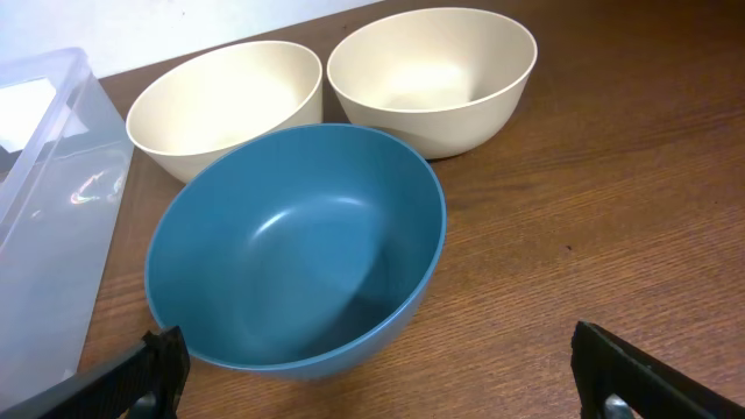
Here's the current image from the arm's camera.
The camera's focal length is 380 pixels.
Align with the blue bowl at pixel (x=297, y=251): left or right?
left

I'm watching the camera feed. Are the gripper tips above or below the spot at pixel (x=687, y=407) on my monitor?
above

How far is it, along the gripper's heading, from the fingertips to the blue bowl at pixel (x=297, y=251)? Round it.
16 centimeters

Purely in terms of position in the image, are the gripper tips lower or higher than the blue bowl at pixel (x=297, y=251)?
lower

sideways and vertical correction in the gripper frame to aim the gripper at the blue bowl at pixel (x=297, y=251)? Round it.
left: 5 centimeters, down: 7 centimeters

